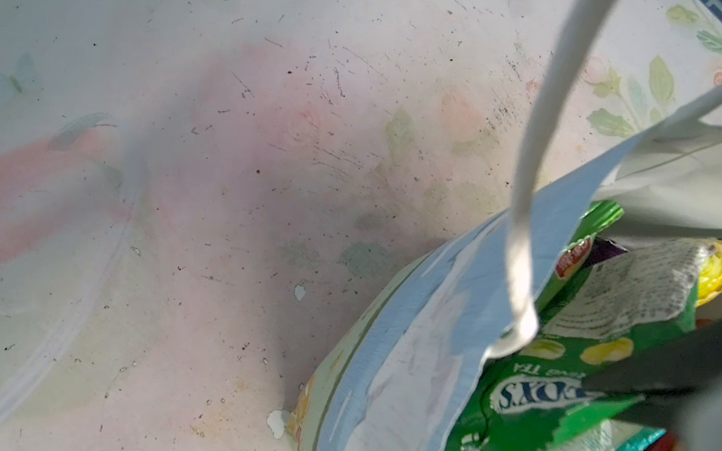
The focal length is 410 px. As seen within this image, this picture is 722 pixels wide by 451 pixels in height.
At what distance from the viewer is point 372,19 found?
1.338 ft

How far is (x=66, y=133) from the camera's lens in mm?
342

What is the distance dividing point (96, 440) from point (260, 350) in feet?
0.436

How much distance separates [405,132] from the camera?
38.6 centimetres

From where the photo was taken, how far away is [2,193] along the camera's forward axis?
12.77 inches

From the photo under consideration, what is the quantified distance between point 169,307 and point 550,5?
46.4 centimetres

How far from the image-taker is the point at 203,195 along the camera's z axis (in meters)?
0.347

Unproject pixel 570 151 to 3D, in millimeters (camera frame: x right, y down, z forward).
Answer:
(208, -66, 412)

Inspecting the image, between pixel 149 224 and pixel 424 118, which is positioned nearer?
pixel 149 224

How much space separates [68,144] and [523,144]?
1.316 ft

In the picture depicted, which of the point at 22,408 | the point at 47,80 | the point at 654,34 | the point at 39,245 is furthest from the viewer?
the point at 654,34

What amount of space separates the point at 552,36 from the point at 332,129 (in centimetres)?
25.5

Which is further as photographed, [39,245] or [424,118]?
[424,118]

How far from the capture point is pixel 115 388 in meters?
0.304

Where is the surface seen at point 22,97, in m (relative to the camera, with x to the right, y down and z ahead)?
(-0.277, -0.097, 0.344)

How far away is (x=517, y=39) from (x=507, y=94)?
0.195ft

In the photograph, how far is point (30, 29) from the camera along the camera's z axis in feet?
1.174

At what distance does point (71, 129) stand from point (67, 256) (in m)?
0.099

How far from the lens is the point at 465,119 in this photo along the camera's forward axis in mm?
399

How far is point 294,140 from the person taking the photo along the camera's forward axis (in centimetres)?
36.9

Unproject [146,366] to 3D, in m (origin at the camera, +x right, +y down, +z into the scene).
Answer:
(-0.167, 0.104, 0.311)

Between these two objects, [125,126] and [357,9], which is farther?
[357,9]

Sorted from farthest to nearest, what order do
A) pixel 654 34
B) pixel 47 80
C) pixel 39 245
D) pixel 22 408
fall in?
pixel 654 34
pixel 47 80
pixel 39 245
pixel 22 408
